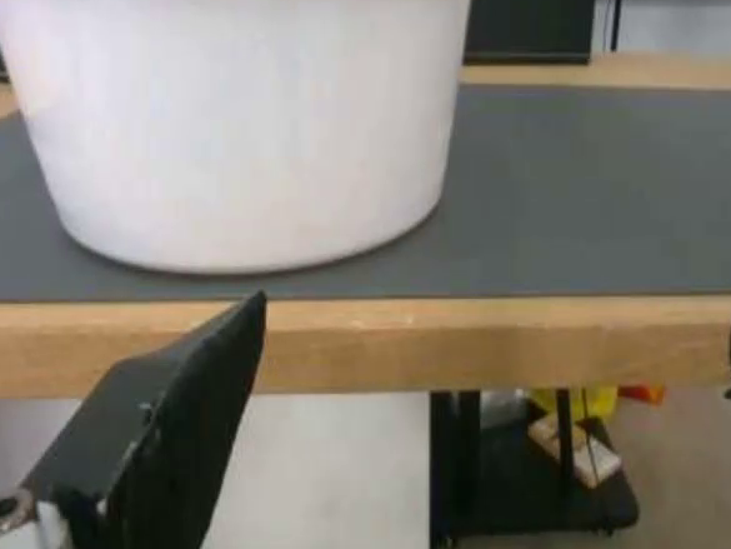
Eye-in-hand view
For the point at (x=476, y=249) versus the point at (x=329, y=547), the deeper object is the point at (x=329, y=547).
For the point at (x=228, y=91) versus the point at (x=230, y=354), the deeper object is the point at (x=228, y=91).
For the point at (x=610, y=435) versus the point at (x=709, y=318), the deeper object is the point at (x=610, y=435).
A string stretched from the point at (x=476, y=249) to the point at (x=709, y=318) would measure 11 centimetres.
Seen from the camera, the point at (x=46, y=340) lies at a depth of 26 centimetres.
